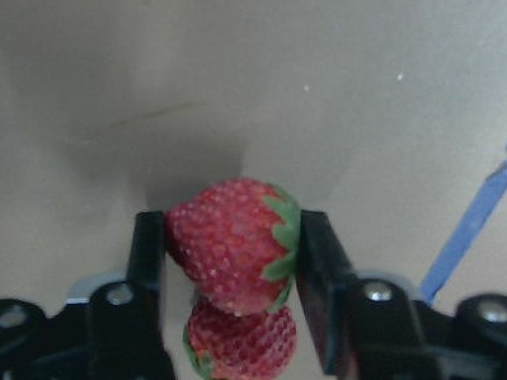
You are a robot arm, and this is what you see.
depth of the strawberry near [234, 235]
Reply in plain English.
Answer:
Depth: 13.5 cm.
how wide is the strawberry near [234, 235], more than 5.1 cm? Return a boolean.
Answer:
false
